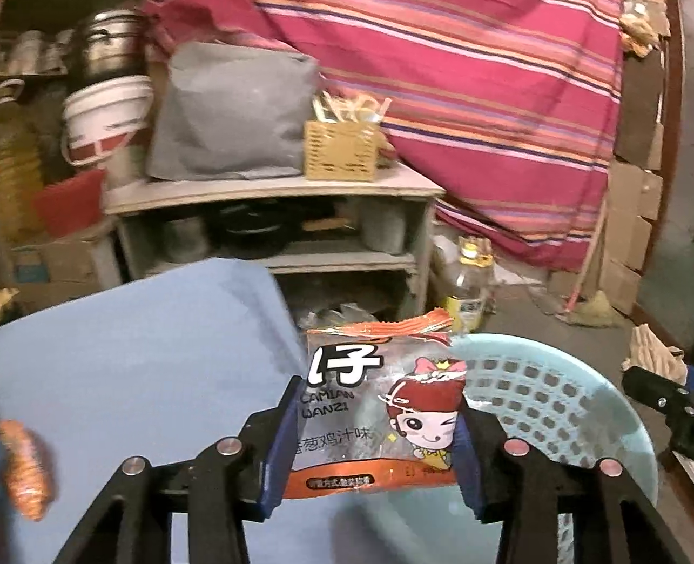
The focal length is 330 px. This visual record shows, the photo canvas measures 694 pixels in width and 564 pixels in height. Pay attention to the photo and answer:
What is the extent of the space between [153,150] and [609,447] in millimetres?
1129

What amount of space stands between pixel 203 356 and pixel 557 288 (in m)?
1.576

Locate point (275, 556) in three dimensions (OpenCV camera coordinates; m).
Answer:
(-0.046, 0.159, 0.143)

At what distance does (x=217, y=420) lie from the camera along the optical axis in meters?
0.236

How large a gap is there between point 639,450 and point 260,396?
1.096ft

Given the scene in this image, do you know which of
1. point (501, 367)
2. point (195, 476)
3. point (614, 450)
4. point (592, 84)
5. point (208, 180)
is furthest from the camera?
point (592, 84)

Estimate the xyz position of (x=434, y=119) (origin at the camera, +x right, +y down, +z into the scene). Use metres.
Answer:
(0.267, -0.518, 0.943)

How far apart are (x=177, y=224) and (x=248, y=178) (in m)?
0.229

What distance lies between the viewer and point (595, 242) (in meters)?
1.167

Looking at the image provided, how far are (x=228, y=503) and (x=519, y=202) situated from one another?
4.264 feet

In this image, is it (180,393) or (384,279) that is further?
(384,279)

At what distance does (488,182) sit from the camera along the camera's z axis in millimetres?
1063

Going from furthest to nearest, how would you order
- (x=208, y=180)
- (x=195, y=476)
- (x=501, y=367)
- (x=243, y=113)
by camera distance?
(x=208, y=180) → (x=243, y=113) → (x=501, y=367) → (x=195, y=476)

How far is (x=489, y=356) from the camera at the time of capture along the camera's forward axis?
0.304 metres

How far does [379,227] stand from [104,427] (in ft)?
2.367

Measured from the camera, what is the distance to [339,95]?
35.29 inches

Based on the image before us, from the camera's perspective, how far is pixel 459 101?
36.16 inches

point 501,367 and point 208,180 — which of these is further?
point 208,180

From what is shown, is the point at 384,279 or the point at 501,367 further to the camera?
the point at 384,279

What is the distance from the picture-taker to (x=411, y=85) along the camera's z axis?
0.887 m

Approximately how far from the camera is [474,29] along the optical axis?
82.2cm

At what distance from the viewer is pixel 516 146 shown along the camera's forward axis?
1003 millimetres

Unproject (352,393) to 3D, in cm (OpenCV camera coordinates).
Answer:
(0.1, 3.5, 10.0)
